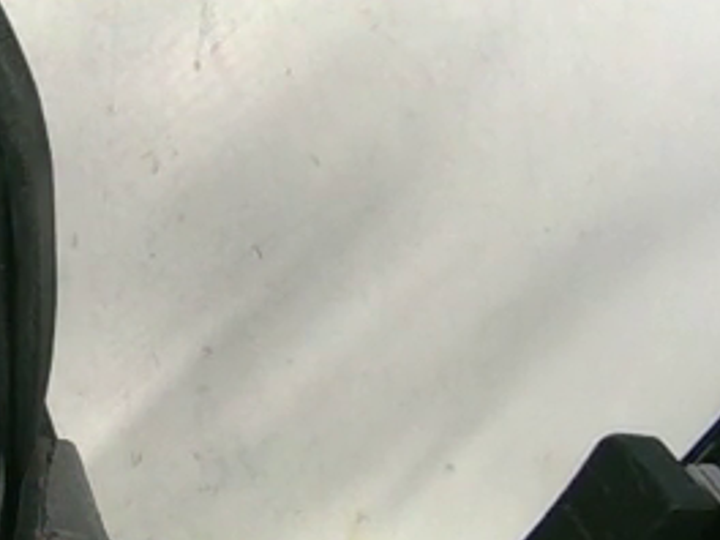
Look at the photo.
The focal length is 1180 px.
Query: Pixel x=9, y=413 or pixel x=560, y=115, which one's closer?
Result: Pixel x=9, y=413.
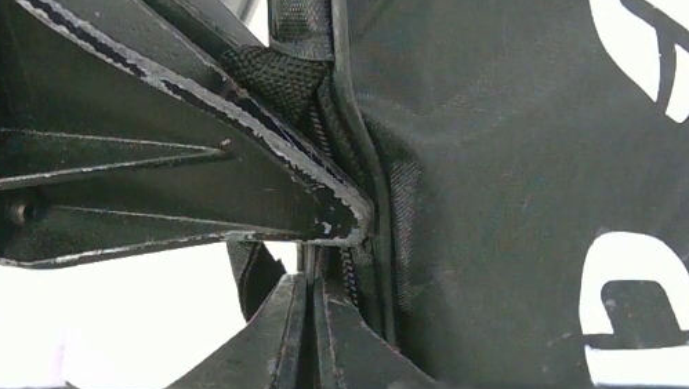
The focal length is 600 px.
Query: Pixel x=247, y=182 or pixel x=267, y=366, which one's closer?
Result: Pixel x=267, y=366.
